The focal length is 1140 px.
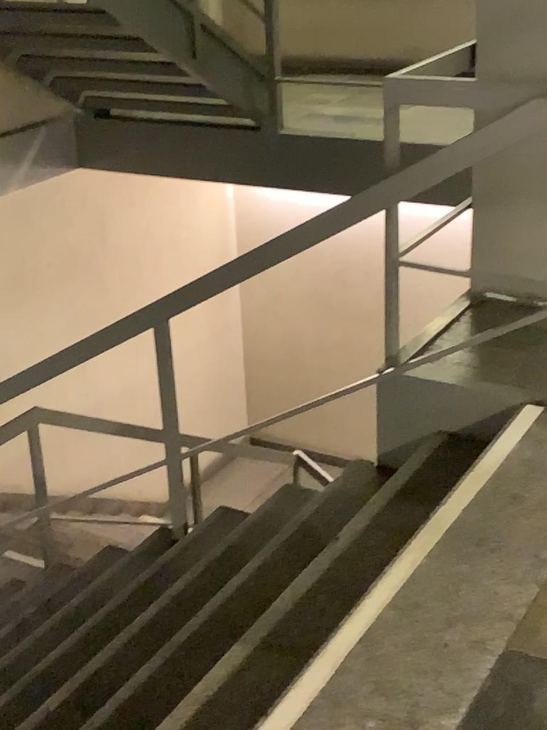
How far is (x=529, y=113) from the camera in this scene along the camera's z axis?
10.1ft

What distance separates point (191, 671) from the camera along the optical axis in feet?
8.88

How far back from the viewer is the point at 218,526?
3.82 m

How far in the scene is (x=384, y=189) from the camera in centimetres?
339

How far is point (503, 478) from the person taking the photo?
2.96 metres

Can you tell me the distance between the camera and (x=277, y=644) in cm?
263

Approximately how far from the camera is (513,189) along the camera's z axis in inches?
157

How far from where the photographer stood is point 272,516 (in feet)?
11.8

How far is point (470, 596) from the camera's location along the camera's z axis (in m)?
2.49
